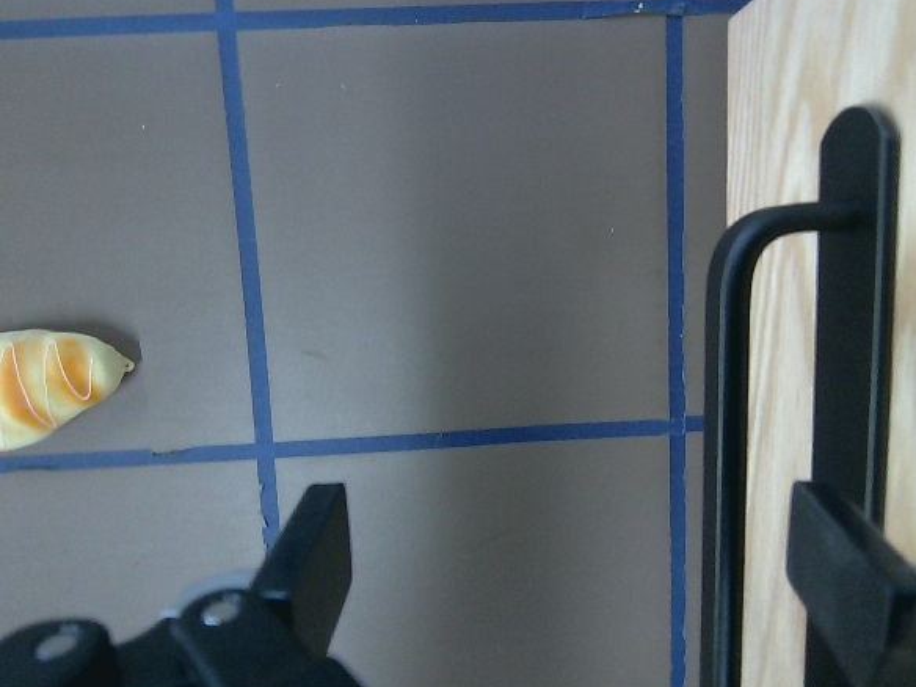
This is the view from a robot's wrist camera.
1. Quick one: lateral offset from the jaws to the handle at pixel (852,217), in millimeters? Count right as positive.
73
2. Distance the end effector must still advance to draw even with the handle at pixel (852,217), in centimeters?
4.2
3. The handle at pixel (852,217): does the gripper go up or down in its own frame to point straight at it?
up
